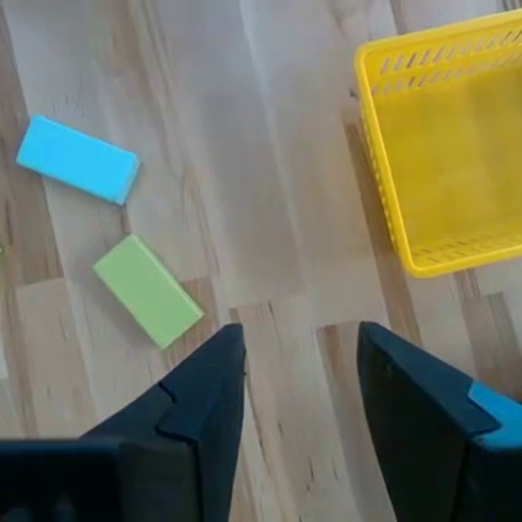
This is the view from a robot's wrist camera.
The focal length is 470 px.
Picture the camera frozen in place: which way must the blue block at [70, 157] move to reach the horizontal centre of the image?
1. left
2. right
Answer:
2. right
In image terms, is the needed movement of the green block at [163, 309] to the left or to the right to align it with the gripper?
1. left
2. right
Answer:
2. right
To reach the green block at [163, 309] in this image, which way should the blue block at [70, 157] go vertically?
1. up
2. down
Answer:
2. down
